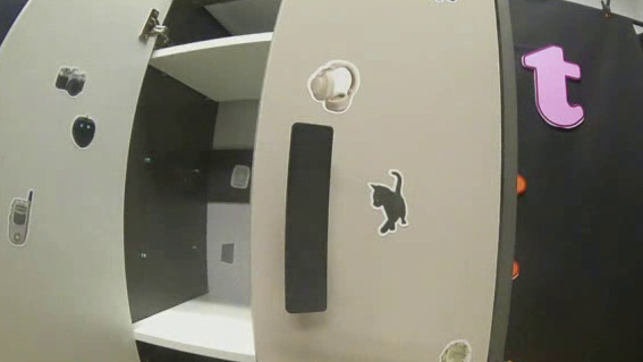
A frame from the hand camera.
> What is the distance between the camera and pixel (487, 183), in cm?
Roughly 35.5 centimeters
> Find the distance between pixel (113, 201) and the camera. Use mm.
Roughly 425 millimeters
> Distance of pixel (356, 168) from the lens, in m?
Roughly 0.354 meters
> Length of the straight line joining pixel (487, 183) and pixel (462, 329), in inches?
Roughly 7.3 inches
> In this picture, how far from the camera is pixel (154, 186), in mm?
Roughly 537 millimeters
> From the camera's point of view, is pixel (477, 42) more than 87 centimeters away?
No
